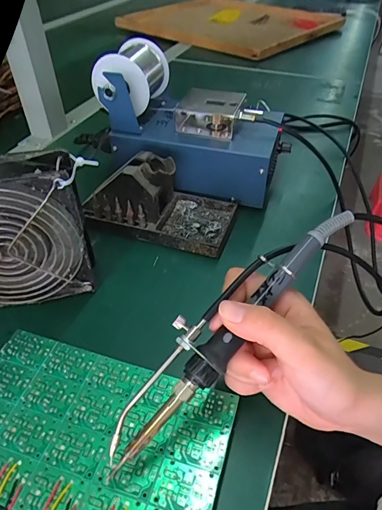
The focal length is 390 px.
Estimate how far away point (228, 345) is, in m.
0.22
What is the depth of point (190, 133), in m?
0.38
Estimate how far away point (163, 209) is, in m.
0.36
